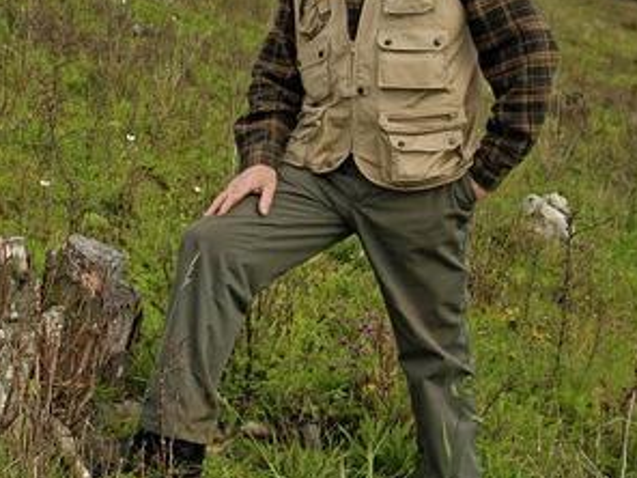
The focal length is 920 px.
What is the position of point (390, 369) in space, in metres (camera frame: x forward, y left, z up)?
(3.71, -0.27, -0.50)

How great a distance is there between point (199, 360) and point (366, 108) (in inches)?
35.8

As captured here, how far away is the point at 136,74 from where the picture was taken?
731 centimetres

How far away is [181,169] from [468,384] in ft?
8.64

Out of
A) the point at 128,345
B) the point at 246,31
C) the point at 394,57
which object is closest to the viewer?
the point at 394,57

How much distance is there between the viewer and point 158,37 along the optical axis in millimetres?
9021

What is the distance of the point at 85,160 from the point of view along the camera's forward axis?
5546 millimetres

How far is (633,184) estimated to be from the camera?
838cm

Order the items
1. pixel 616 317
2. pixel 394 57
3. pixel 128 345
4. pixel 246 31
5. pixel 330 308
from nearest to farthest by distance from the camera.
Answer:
pixel 394 57 → pixel 128 345 → pixel 330 308 → pixel 616 317 → pixel 246 31

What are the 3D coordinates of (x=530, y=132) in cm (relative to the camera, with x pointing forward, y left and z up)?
(288, -64, 33)

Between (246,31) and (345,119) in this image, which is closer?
(345,119)

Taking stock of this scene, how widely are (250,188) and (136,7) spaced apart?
8.23m

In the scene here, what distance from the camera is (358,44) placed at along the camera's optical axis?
282 centimetres

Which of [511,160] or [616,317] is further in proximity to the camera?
[616,317]

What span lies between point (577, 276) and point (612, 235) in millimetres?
1247

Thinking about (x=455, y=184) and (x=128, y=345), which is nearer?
(x=455, y=184)

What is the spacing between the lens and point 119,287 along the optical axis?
11.0 ft

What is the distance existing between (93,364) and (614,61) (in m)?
17.1

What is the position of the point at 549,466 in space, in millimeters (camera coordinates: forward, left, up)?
(3283, -763, -754)

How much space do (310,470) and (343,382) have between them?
0.76m

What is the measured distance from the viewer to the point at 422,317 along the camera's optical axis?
302cm

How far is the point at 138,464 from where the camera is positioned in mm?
2781

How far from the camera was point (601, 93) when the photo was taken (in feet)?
44.2
